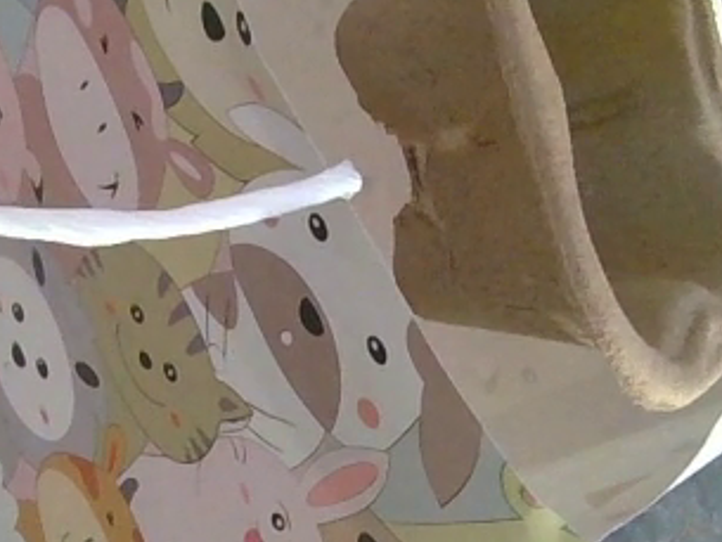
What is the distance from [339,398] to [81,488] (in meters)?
0.10

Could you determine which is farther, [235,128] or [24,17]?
[24,17]

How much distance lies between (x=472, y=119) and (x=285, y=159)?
3.2 cm

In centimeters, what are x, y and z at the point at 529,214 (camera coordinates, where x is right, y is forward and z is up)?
(2.5, 14.8, 0.9)

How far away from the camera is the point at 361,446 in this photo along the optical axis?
151mm

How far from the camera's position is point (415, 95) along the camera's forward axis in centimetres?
16.4

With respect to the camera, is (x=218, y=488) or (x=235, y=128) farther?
(x=218, y=488)

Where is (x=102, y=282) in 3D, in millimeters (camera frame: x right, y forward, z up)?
(-53, 186, -2)

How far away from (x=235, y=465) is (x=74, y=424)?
0.188 ft

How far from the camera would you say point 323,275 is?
0.14 meters

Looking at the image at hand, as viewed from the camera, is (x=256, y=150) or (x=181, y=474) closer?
(x=256, y=150)

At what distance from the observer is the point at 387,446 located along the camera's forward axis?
5.80 inches

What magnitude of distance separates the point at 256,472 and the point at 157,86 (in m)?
0.07

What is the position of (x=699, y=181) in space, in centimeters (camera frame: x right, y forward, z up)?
(6.9, 21.0, 1.9)

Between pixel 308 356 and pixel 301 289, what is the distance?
11mm

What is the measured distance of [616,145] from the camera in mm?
215

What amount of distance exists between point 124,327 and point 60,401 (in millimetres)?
40

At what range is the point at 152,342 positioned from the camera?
0.18 metres

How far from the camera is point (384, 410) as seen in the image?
0.477 ft

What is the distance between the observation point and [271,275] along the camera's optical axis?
0.15 metres

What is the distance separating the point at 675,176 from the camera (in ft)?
0.69
